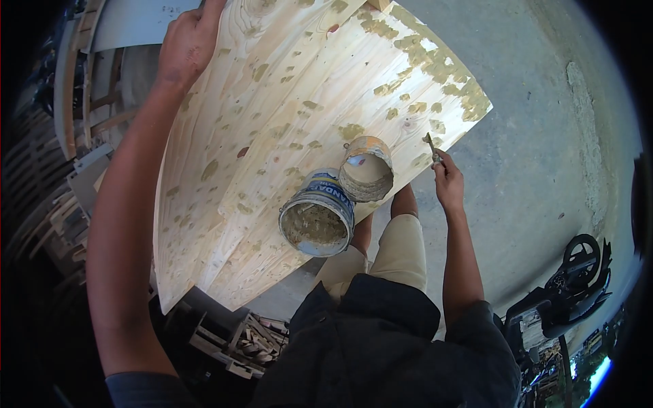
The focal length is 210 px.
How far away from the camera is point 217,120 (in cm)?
29.0

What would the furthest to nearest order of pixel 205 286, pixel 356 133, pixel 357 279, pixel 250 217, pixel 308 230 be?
pixel 205 286, pixel 250 217, pixel 308 230, pixel 356 133, pixel 357 279

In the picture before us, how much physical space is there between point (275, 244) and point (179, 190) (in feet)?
1.759

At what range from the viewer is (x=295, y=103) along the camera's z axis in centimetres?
51.8

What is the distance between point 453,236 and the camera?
1.206 feet

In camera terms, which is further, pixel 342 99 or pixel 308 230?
pixel 308 230

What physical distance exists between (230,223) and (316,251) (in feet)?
1.537

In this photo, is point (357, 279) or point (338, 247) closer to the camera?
point (357, 279)

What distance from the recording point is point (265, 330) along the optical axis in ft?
8.059

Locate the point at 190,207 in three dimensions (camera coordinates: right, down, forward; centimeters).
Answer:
(-32.6, 0.0, 43.8)

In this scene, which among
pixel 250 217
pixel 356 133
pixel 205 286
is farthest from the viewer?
pixel 205 286

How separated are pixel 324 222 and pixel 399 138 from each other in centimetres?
33.5

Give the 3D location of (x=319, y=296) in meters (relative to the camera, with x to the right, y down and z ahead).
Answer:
(-0.015, 0.212, 0.470)

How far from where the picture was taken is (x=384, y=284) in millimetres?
449

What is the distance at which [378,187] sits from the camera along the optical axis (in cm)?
53.1

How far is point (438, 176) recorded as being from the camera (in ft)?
1.291

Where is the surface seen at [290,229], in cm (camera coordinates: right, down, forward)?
(-9.6, 6.1, 56.2)

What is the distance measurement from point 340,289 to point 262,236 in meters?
0.465

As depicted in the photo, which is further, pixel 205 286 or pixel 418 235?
pixel 205 286

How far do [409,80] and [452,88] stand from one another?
119 millimetres

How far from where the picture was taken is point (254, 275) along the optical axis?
1017 millimetres

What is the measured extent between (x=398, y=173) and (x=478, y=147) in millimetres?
696

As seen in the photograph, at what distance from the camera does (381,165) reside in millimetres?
549
